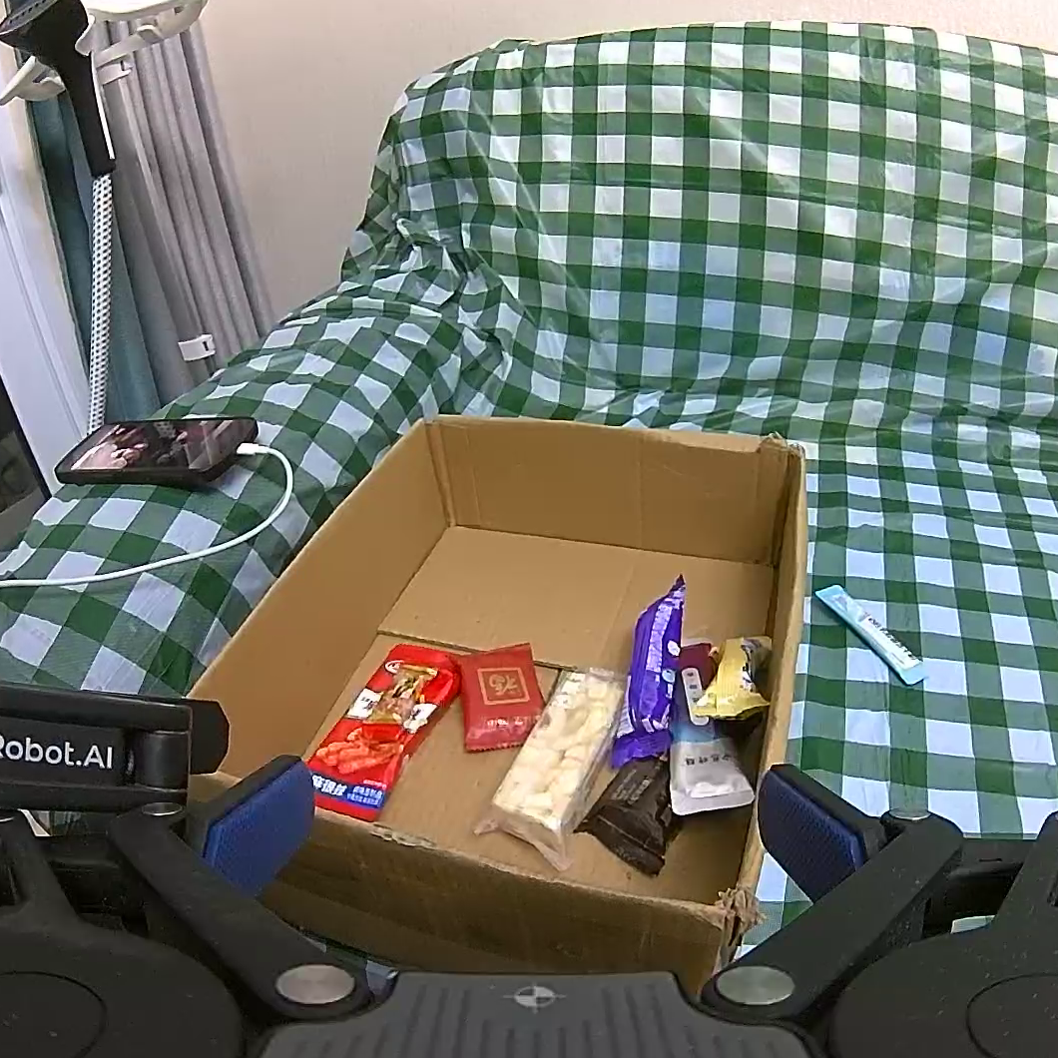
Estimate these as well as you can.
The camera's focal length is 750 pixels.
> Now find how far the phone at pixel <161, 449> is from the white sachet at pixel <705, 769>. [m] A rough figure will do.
~0.42 m
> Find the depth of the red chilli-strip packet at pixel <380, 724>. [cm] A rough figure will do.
~43 cm
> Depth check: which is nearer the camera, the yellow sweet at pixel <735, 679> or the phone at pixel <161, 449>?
The yellow sweet
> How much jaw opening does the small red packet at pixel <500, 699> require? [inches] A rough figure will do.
~2 in
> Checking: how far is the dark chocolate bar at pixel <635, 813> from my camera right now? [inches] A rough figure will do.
~14 in
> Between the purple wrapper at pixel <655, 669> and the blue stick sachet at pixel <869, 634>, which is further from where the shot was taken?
The blue stick sachet
